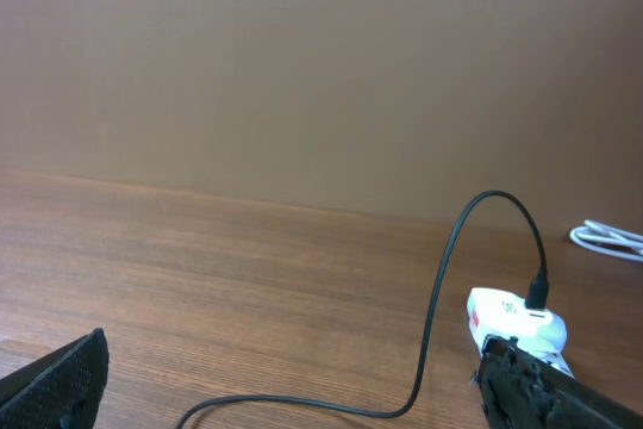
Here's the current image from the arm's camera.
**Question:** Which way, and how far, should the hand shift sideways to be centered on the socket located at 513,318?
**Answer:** It's 0.180 metres to the right.

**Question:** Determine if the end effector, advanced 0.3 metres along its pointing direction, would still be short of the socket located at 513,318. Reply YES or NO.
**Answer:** NO

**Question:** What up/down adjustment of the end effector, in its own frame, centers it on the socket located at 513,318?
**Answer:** Shift 0.140 metres down.

